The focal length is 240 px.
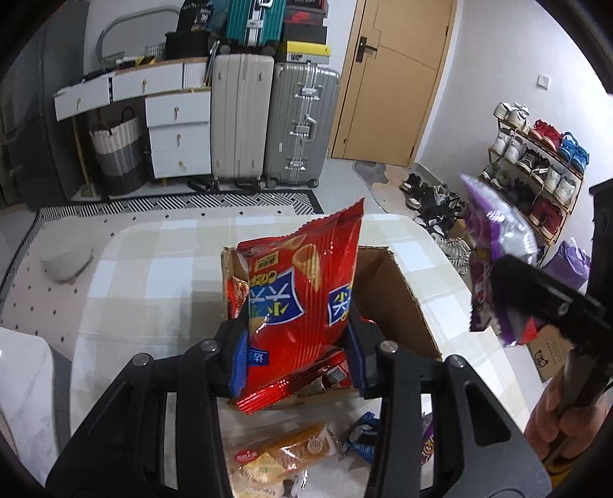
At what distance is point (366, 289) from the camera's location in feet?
1.299

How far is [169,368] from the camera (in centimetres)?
7.2

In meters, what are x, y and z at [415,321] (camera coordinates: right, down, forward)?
(0.155, 0.109, 0.282)

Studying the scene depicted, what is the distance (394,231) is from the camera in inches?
24.81

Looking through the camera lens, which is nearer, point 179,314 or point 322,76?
point 179,314

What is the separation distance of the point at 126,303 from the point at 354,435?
44.7 cm

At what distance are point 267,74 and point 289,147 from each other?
1.764ft

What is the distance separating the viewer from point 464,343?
0.387 meters

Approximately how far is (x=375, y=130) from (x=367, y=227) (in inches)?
80.71

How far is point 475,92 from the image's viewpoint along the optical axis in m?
1.612

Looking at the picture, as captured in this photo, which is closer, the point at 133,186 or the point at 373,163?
the point at 133,186

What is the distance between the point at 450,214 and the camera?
1727mm

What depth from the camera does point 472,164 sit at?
1.850 metres

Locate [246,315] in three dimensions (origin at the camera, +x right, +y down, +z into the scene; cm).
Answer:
(-2.6, 3.6, 10.8)

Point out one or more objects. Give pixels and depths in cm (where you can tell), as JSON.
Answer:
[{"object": "shoe rack", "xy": [536, 169]}, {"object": "red chip bag", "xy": [303, 299], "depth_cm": 10.0}, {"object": "purple bag", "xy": [494, 245]}, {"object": "orange cracker pack", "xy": [284, 456]}, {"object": "open cardboard box", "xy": [399, 303], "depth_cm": 31.8}, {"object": "blue packet", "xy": [362, 437]}]

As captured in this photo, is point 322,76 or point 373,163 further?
point 373,163

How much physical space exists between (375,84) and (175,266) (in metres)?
2.350

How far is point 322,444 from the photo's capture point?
0.229 m
